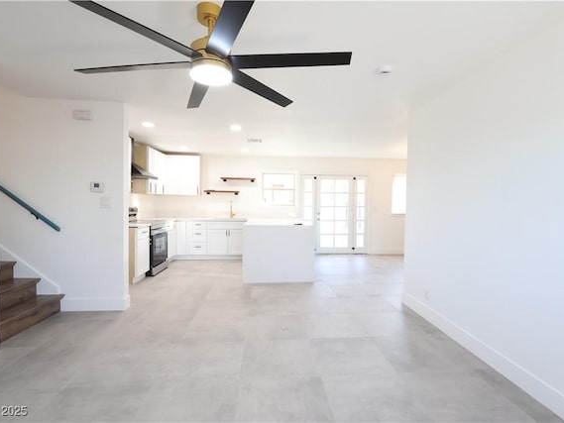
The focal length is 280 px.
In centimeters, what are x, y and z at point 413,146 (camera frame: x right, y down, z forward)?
(159, -79, 335)

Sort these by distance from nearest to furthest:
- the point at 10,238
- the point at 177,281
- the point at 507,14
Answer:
the point at 507,14, the point at 10,238, the point at 177,281

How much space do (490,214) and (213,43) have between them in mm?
2325

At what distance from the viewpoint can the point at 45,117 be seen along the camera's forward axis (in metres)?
3.19

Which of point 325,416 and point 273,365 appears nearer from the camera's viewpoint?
point 325,416

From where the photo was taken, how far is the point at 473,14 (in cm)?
160

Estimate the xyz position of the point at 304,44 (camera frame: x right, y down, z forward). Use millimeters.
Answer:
(162, -1170, 1957)

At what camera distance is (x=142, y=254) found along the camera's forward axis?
453 cm

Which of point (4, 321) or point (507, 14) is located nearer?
point (507, 14)

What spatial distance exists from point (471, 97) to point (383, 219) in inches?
192

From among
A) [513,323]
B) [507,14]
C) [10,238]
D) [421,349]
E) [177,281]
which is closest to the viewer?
[507,14]

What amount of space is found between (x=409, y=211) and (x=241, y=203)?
13.8 ft

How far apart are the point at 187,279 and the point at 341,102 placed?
3.56 meters

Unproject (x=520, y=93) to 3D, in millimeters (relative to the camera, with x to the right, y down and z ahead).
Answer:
(1686, -832, 1938)

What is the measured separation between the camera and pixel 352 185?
22.9 feet

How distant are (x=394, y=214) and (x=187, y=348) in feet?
19.6

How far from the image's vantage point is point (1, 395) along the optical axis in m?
1.87

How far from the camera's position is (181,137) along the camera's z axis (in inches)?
192

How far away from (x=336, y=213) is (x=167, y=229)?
3910 millimetres

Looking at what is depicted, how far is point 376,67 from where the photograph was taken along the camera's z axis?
7.37 ft

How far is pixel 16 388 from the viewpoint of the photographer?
1.94m

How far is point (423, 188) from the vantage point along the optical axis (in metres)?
3.14

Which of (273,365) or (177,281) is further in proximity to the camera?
(177,281)
